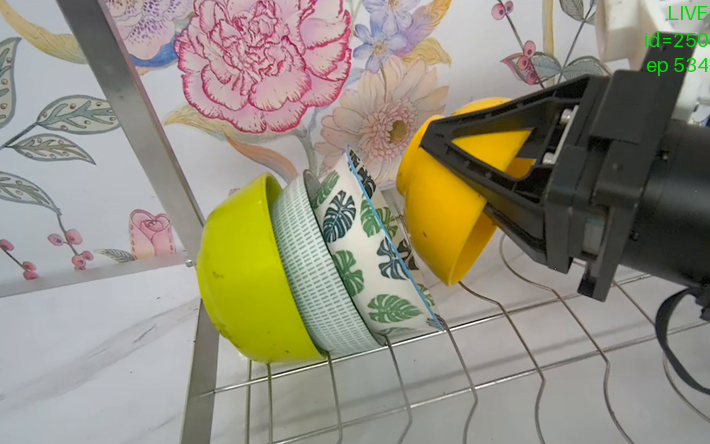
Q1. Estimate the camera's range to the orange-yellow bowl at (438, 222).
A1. 22.0 cm

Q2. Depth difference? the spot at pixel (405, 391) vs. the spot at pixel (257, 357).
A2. 3.7 cm

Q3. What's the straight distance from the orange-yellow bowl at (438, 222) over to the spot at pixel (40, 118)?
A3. 38.3 cm

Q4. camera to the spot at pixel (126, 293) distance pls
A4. 40.6 cm

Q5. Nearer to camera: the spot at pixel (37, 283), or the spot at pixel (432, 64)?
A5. The spot at pixel (432, 64)

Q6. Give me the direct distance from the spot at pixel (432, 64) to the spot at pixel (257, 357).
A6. 29.6 cm

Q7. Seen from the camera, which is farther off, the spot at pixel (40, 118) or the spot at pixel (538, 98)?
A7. The spot at pixel (40, 118)

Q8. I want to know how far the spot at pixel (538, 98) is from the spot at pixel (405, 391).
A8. 18.6 cm

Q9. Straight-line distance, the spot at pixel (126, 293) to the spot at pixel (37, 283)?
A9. 15.1 cm

